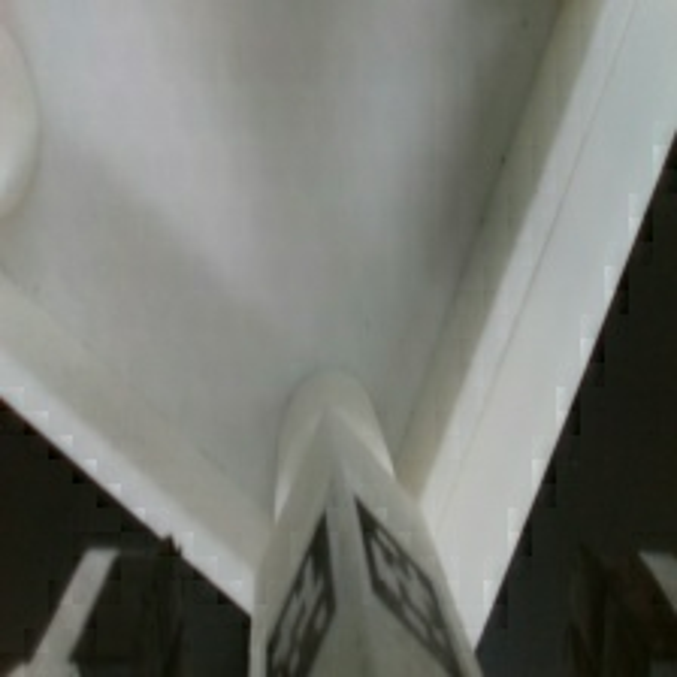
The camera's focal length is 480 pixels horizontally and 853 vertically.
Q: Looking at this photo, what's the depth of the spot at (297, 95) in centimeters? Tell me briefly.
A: It's 14.0 cm away.
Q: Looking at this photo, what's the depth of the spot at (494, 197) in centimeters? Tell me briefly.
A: It's 14.7 cm away.
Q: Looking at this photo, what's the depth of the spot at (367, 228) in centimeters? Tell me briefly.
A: It's 14.6 cm away.
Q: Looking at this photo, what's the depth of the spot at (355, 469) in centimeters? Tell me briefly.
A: It's 10.1 cm away.
